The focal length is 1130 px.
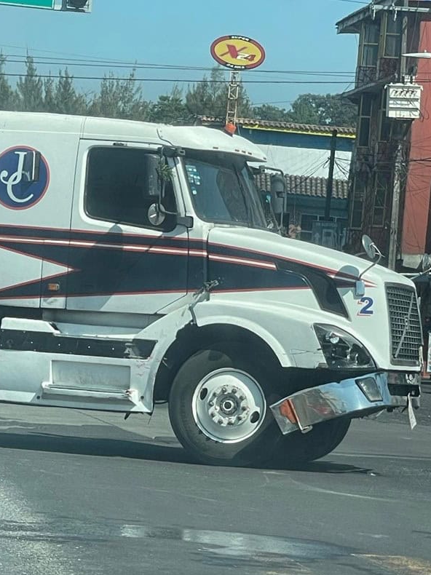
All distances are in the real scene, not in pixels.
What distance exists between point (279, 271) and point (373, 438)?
20.1 ft

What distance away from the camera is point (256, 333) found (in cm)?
1030

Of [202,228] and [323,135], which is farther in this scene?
[323,135]

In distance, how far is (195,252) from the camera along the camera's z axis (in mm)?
10664

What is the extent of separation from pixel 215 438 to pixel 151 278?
1.63 m

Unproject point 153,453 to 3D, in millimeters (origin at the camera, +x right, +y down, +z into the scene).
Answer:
(-642, 1728, 11783)

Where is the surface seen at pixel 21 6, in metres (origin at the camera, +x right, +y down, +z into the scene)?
(-3.08, -4.46, 17.94)

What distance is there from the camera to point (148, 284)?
1074cm

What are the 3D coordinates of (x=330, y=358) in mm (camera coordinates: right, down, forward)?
(1039, 643, 10227)

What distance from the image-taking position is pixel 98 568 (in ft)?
19.7

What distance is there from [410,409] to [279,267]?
1.87 metres

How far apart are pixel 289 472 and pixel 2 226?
12.0ft

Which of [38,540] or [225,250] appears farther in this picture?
[225,250]

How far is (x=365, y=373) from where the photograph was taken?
10320mm

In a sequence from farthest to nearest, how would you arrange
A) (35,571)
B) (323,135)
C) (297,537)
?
1. (323,135)
2. (297,537)
3. (35,571)

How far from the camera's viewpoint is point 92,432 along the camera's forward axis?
13807 millimetres

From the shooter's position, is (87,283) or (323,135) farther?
(323,135)

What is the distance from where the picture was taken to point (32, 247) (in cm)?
1095

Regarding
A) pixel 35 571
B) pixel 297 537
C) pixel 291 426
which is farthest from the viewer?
pixel 291 426

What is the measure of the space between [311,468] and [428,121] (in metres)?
34.4

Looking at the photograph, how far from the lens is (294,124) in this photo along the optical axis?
58895mm

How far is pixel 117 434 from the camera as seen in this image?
1372cm

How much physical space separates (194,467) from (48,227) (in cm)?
271
